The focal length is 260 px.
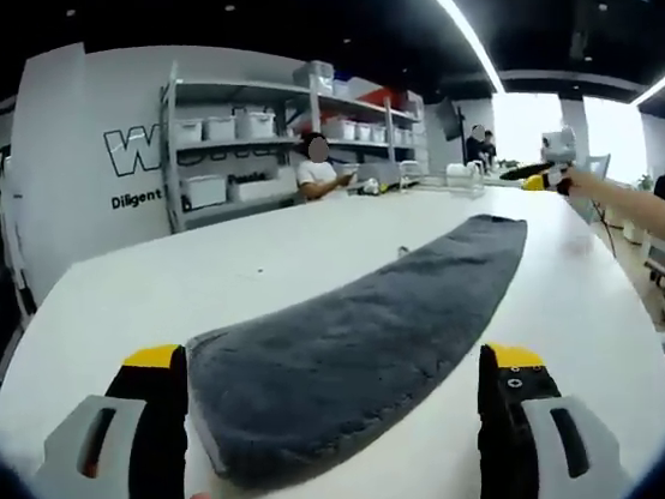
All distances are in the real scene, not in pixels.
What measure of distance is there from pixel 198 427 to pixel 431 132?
21.599ft

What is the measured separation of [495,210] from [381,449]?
871 mm

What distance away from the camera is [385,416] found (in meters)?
0.13

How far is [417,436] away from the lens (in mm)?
120

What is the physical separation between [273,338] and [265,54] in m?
3.53

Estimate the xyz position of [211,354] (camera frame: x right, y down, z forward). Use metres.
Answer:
(-0.104, 0.092, 0.190)

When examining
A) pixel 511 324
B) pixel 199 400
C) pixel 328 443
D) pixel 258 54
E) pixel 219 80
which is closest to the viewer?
pixel 328 443

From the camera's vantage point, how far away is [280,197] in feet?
8.09

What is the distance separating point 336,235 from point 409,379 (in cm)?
45.8

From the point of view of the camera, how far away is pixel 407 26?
2.30 m

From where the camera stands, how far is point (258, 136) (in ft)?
6.82

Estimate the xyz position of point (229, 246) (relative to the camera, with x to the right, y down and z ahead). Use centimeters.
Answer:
(-25.0, -0.6, 58.7)

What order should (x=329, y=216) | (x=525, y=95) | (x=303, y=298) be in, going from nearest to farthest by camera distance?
(x=303, y=298) < (x=329, y=216) < (x=525, y=95)

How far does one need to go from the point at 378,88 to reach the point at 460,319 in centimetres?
520.8

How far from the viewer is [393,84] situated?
169.90 inches

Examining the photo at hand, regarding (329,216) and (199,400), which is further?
(329,216)

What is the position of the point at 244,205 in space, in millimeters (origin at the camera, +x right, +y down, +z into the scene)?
(-802, -393, 2196)

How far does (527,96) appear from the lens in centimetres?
402.0

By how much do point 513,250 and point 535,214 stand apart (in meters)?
0.49

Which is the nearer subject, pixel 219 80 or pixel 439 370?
pixel 439 370

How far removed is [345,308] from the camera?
0.26 metres

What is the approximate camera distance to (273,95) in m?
2.33

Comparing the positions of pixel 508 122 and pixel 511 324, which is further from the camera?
pixel 508 122
